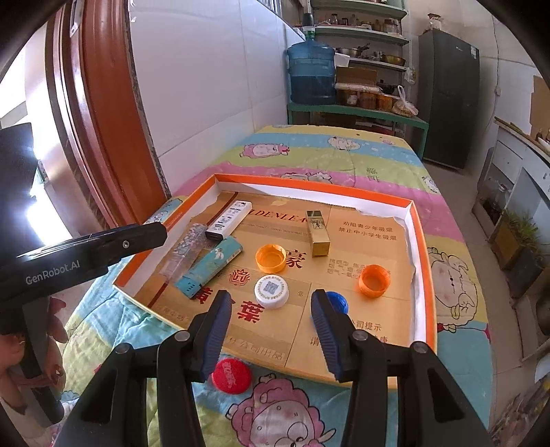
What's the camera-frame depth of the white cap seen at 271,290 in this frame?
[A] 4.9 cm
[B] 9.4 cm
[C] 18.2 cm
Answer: C
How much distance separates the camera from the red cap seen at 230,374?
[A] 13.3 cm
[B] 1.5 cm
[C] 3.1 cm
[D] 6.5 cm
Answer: A
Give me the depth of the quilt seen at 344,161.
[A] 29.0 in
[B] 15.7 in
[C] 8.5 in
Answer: B
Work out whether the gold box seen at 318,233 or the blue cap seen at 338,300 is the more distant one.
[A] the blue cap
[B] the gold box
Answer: B
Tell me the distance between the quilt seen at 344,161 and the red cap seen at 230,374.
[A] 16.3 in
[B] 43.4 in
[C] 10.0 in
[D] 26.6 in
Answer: A
